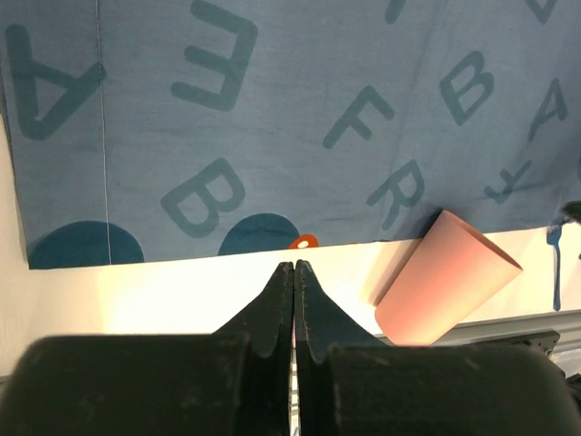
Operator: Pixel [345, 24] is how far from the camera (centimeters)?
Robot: 25.2 cm
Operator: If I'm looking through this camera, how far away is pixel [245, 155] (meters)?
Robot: 0.269 m
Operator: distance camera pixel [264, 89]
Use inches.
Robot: 10.0 in
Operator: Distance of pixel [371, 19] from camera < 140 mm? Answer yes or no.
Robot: No
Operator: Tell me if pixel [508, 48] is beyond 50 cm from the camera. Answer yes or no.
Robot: No
